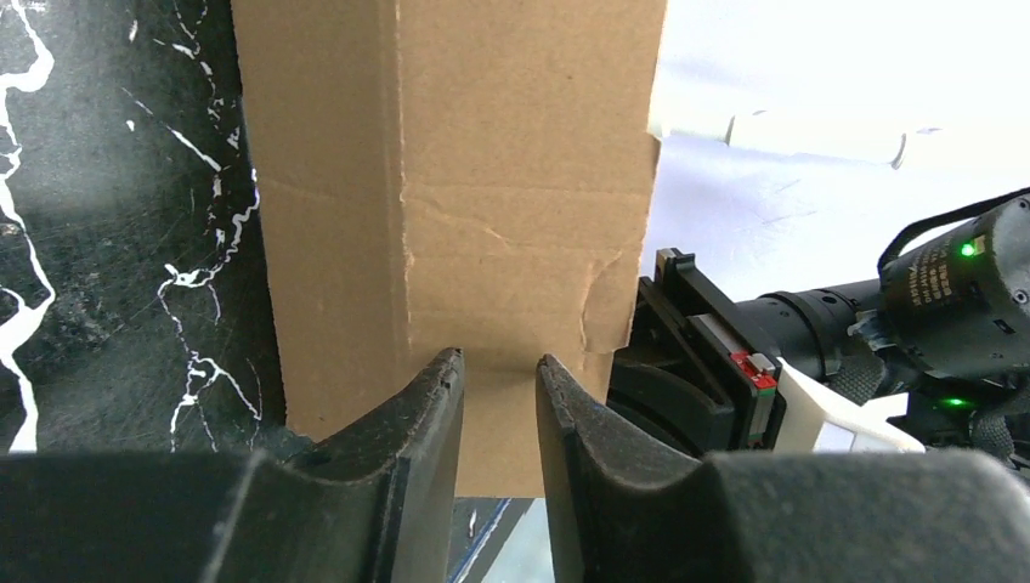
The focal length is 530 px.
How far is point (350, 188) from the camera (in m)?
0.140
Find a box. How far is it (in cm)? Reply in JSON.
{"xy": [452, 145], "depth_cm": 12.8}
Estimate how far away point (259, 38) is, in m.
0.137
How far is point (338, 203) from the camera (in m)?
0.144
